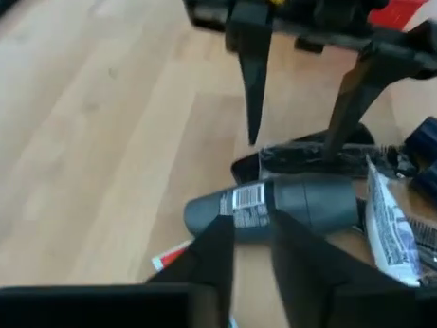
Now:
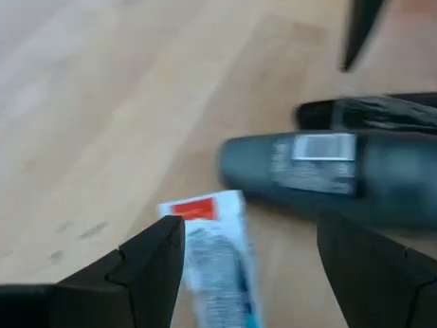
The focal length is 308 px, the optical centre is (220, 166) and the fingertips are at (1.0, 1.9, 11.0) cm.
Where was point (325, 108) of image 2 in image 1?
[251, 160]
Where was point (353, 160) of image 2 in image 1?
[264, 203]
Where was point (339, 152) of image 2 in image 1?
[257, 198]
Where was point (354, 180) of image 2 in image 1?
[269, 215]
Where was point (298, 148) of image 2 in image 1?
[234, 199]
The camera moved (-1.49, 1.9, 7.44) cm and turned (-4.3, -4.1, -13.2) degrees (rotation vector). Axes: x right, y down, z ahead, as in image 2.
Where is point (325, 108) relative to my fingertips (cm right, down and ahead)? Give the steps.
In image 1: (251, 160)
Lens distortion: small
Corrected for the turn = (251, 160) rotated by (4.3, 4.1, 13.2) degrees = (277, 147)
Shift in x = 277 - 325 = -48 px
Pixels from centre = 277 - 220 = 57 px
Depth = (focal length * move right - pixels from centre * move ahead) / shift = (308 * (-1.49) - 57 * 7.44) / (-48) = (-458.92 - 424.08) / (-48) = -883 / (-48) = 18.4 cm
Right of the camera = (x - centre x) * depth / focal length = (325 - 220) * 18.4 / 308 = 6.3 cm
Down from the camera = (y - centre y) * depth / focal length = (108 - 166) * 18.4 / 308 = -3.5 cm
Offset = (right, down, depth) - fingertips = (6.3, -3.5, 18.4) - (1.0, 1.9, 11.0) = (5.3, -5.4, 7.4) cm
If I closed now, would that point be between the fingertips? no
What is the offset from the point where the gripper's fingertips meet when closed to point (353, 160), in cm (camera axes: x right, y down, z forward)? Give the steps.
In image 1: (264, 203)
Lens distortion: small
Corrected for the turn = (264, 203) rotated by (4.3, 4.1, 13.2) degrees = (279, 192)
Shift in x = 279 - 353 = -74 px
Pixels from centre = 279 - 220 = 59 px
Depth = (focal length * move right - pixels from centre * move ahead) / shift = (308 * (-1.49) - 59 * 7.44) / (-74) = (-458.92 - 438.96) / (-74) = -897.88 / (-74) = 12.1 cm
Right of the camera = (x - centre x) * depth / focal length = (353 - 220) * 12.1 / 308 = 5.2 cm
Down from the camera = (y - centre y) * depth / focal length = (160 - 166) * 12.1 / 308 = -0.2 cm
Offset = (right, down, depth) - fingertips = (5.2, -0.2, 12.1) - (1.0, 1.9, 11.0) = (4.2, -2.1, 1.1) cm
If I closed now, would that point be between the fingertips? no
